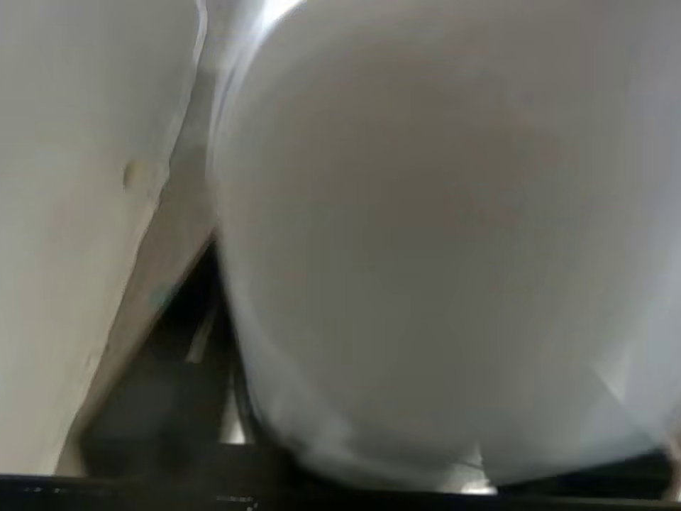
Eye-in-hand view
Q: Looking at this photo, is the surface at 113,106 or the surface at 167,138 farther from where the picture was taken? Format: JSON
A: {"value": "surface at 167,138"}
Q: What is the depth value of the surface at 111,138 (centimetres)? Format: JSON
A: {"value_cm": 22}
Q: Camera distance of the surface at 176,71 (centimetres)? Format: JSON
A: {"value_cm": 27}
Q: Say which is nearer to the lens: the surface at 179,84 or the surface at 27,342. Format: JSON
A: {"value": "surface at 27,342"}
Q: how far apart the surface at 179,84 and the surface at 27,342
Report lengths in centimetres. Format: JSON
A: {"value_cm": 17}
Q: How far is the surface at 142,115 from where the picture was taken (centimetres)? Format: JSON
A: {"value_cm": 24}
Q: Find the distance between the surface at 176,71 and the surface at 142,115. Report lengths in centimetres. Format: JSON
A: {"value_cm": 4}
